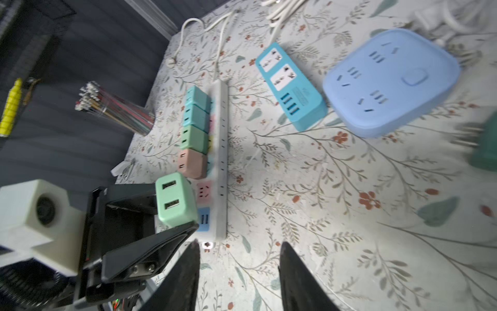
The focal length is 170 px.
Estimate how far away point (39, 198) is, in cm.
12.0
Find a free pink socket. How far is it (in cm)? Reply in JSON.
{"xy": [204, 191], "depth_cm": 30.3}
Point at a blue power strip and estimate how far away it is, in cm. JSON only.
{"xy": [293, 89], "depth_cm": 25.4}
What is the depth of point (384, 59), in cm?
19.2
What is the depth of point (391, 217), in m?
0.174
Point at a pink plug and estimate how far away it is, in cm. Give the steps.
Location: (191, 164)
Edges: (177, 161), (206, 166)
Span in the image = sqrt((206 - 177)**2 + (166 - 161)**2) = 29 px
Physical span ~ 4.9 cm
Depth = focal length * physical span / span in the image = 170 * 4.9 / 29 = 28.7 cm
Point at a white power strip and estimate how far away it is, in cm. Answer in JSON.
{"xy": [222, 135], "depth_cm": 33.5}
